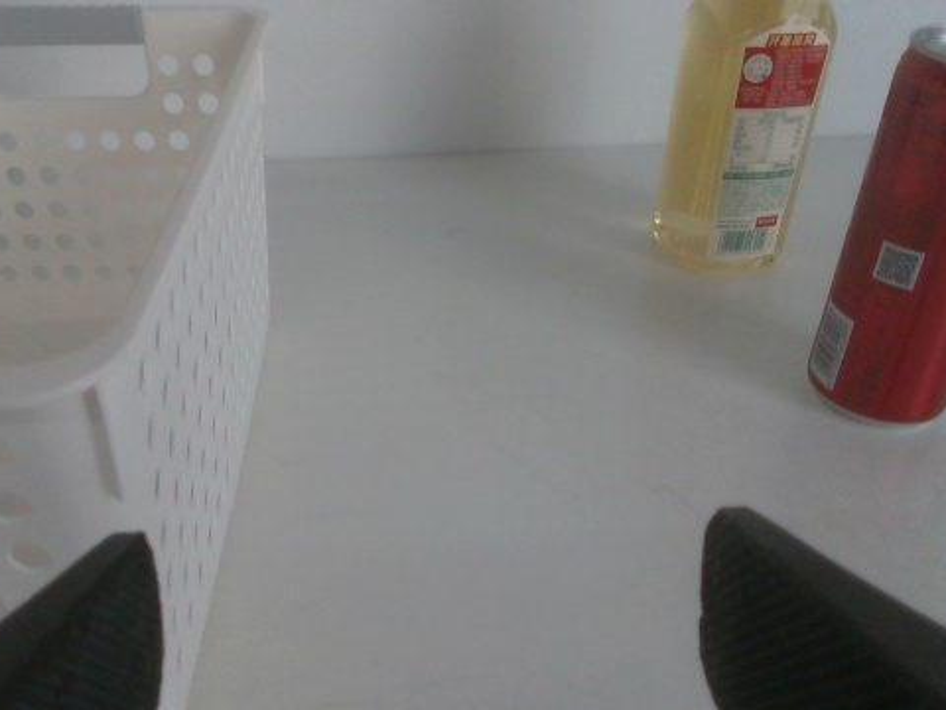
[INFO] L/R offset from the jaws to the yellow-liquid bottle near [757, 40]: right by 15 centimeters
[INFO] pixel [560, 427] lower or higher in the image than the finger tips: higher
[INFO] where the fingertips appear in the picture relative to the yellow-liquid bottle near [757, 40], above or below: below
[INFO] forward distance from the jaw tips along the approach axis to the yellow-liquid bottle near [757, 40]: 32 centimeters
